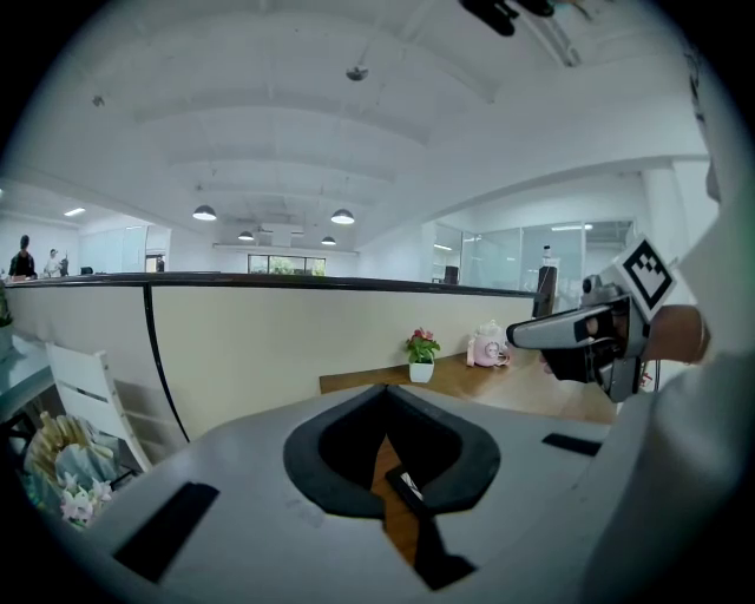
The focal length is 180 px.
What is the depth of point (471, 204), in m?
2.333
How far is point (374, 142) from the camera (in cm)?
266.2
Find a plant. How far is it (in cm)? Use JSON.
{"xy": [420, 347], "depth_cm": 47.6}
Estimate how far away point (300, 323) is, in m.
0.444
